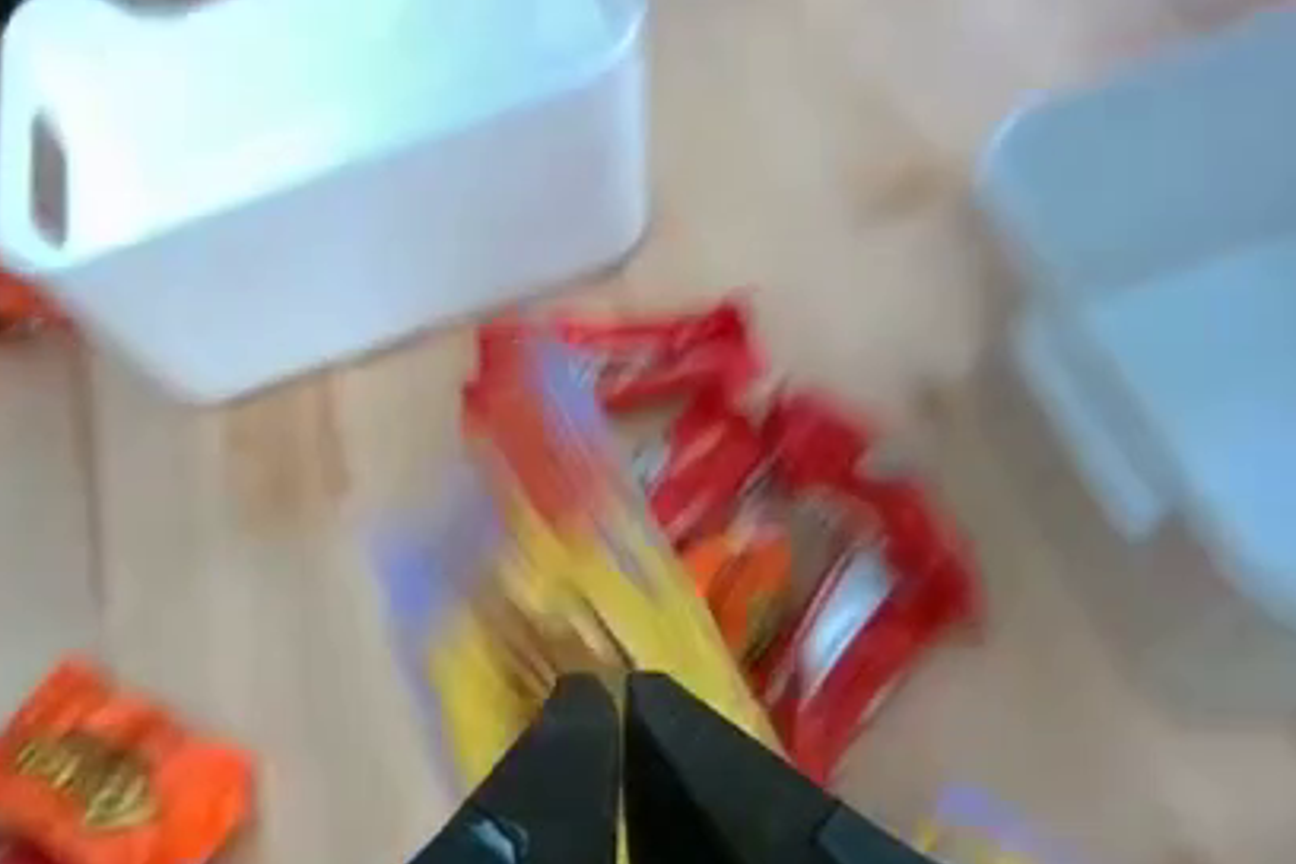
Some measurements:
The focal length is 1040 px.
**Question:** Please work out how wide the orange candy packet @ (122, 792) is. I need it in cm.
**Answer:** 5.0 cm

